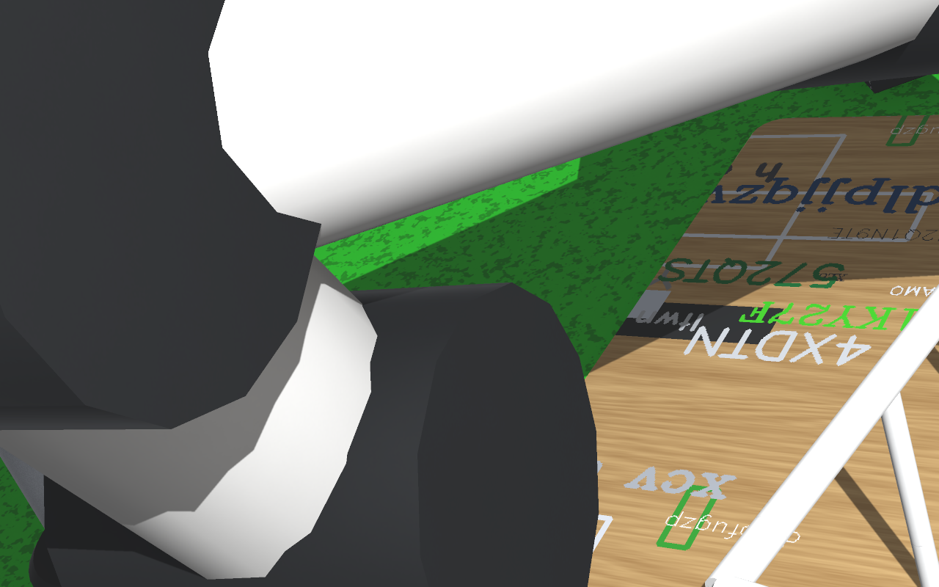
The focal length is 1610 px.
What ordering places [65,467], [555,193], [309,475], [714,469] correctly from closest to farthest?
[65,467] < [309,475] < [714,469] < [555,193]

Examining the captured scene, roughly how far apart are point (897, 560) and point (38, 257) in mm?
384

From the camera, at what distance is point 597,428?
26.52 inches

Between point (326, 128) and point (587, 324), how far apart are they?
1.440ft

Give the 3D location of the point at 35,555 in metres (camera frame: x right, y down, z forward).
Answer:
(-0.181, 0.109, 0.671)

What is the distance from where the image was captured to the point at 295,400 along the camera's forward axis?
13.95 inches

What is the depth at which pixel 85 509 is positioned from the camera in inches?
16.11

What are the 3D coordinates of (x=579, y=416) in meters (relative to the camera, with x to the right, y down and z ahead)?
(0.030, 0.034, 0.444)

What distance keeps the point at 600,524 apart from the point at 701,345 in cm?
11.2

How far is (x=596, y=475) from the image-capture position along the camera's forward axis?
45.2cm

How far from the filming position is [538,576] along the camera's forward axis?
41.6 centimetres

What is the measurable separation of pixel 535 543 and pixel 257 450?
9.5 centimetres

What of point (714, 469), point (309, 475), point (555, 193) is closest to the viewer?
point (309, 475)

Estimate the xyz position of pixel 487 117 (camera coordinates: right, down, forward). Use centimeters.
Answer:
(0.4, -3.7, 34.0)

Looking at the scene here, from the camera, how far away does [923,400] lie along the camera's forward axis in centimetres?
62.3

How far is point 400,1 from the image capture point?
0.322m

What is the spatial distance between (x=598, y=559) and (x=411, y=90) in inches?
12.70

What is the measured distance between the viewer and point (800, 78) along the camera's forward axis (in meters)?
0.409

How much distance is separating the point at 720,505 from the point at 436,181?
0.303 m

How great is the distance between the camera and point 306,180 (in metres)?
0.320

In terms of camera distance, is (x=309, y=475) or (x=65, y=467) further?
(x=309, y=475)

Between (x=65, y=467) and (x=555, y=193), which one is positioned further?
(x=555, y=193)
